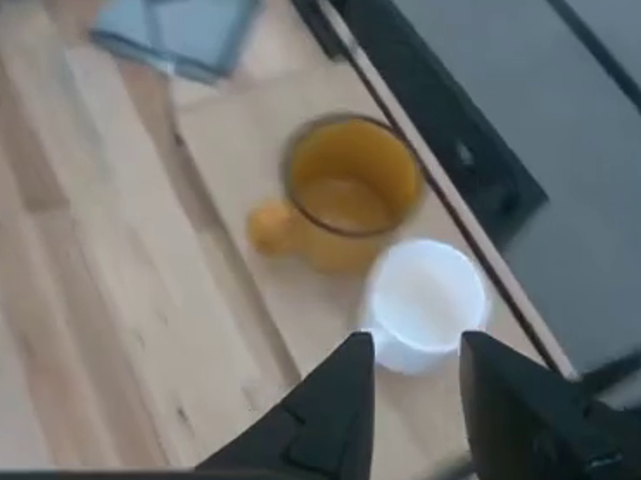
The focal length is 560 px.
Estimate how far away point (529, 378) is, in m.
0.08
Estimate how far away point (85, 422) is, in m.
0.46
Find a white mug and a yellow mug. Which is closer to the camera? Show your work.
White mug: pixel (425, 297), depth: about 41.8 cm
Yellow mug: pixel (348, 185), depth: about 51.7 cm
Comparison: 41.8 < 51.7
Answer: white mug
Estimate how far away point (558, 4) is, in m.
2.21
